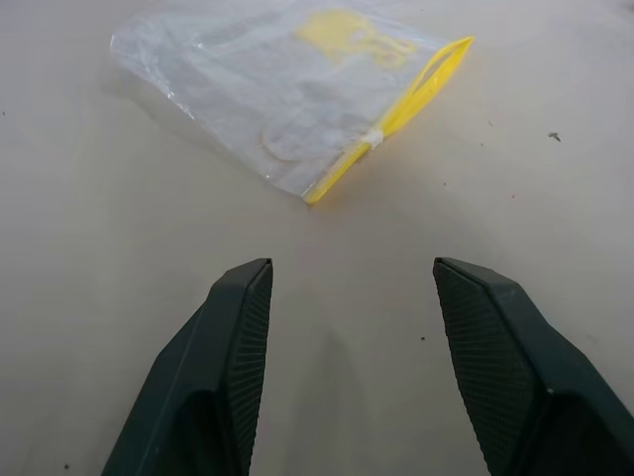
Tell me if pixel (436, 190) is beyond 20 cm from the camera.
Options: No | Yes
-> No
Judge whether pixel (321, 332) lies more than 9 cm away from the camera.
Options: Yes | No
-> Yes
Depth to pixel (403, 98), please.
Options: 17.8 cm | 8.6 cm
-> 17.8 cm
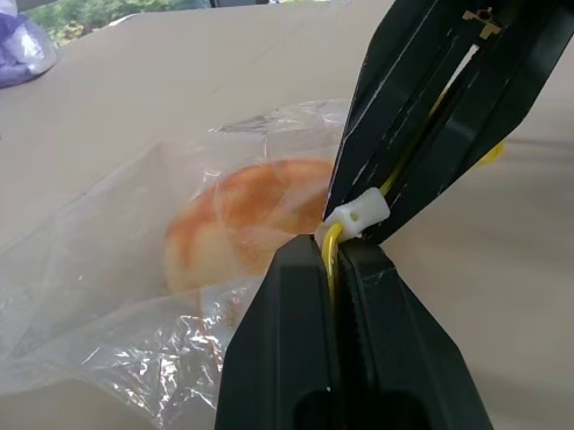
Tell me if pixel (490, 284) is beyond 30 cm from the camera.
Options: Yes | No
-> No
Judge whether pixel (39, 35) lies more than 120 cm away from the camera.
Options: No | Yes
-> No
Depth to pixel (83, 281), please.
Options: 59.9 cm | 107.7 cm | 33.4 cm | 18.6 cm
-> 18.6 cm
